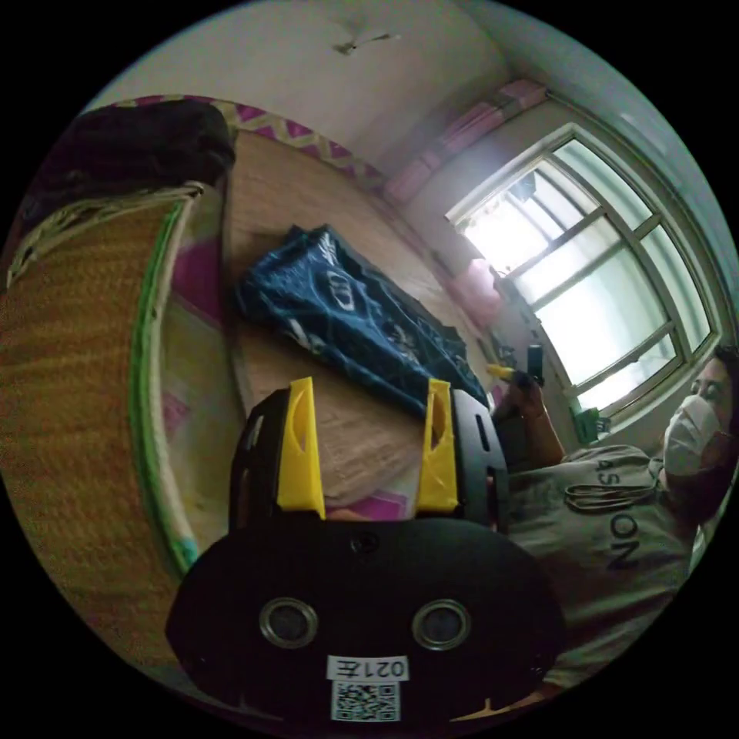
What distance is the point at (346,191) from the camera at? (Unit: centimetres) 110.2
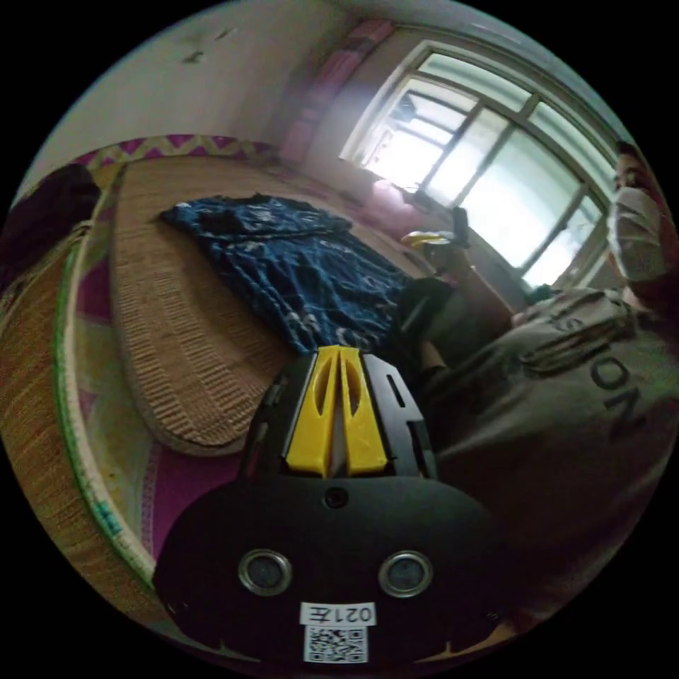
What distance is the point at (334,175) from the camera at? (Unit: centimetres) 156.7
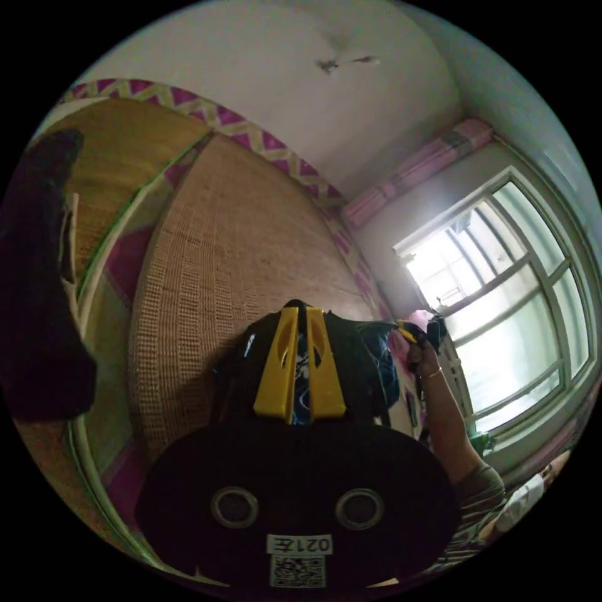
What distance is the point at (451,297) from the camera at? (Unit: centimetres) 146.8
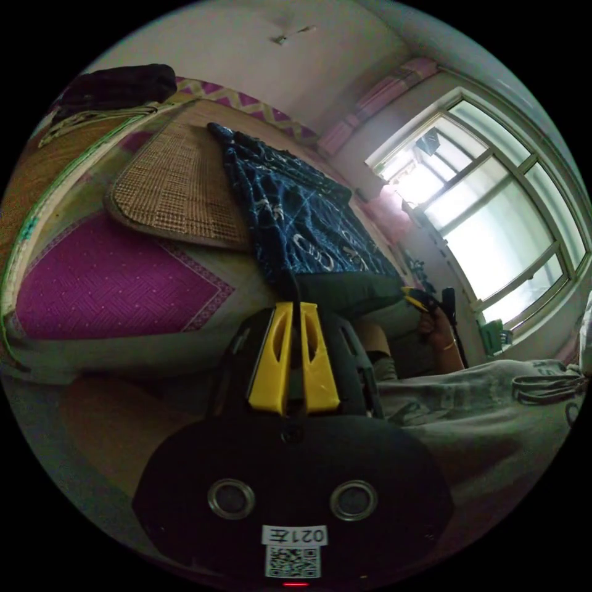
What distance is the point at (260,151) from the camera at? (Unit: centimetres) 45.4
